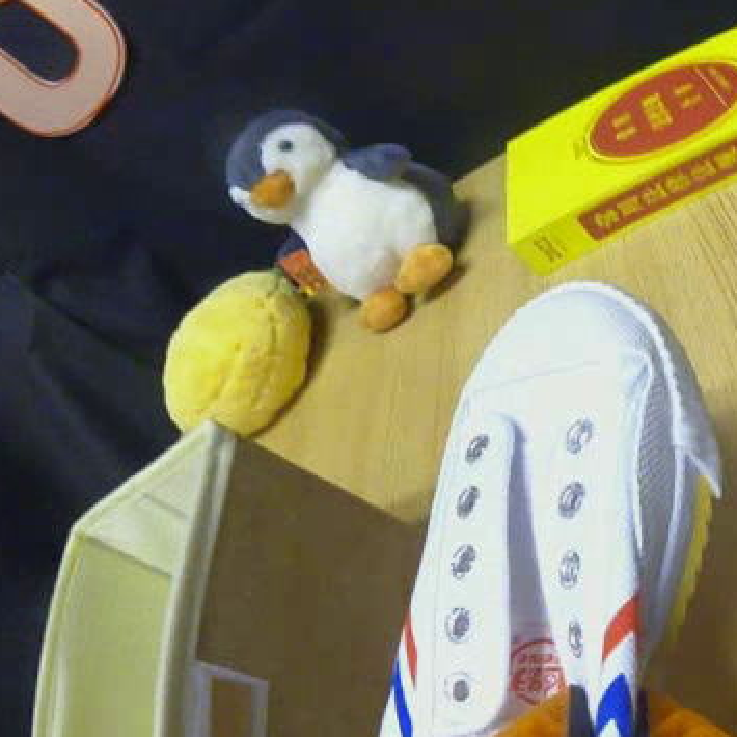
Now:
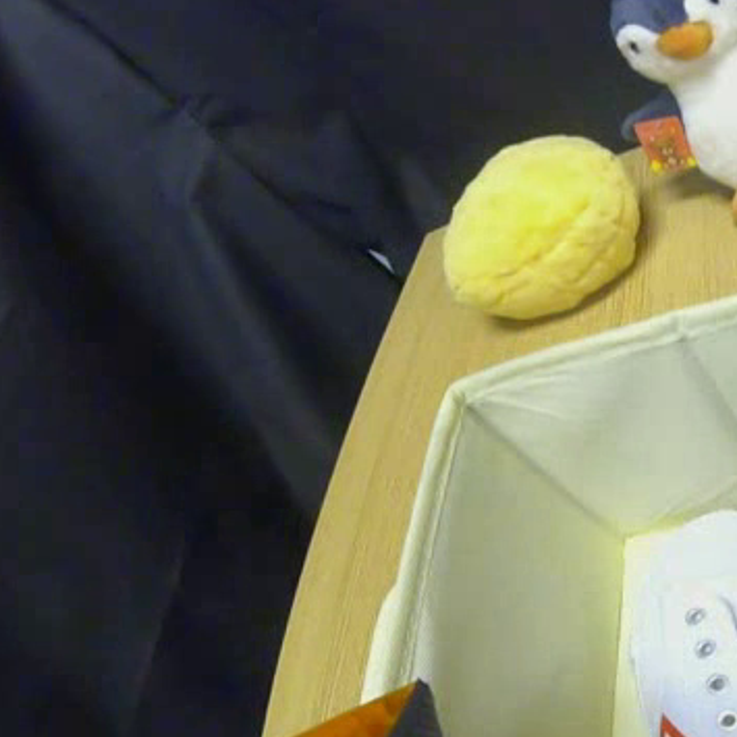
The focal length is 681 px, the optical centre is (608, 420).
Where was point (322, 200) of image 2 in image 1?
[137, 335]
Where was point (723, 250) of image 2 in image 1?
[365, 356]
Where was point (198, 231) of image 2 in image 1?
[39, 376]
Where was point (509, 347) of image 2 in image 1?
hidden
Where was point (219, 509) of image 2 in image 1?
hidden
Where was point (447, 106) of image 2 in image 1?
[204, 240]
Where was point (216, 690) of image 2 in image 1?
out of view
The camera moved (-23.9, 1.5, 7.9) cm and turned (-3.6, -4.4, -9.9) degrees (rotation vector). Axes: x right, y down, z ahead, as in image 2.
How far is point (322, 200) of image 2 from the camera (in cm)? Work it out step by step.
Same point in image 1: (137, 335)
Lens distortion: too large to triangulate
Depth by eye ~ 82.8 cm
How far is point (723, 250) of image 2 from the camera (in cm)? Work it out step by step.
Same point in image 1: (365, 356)
Lens distortion: too large to triangulate
Depth by eye ~ 48.3 cm
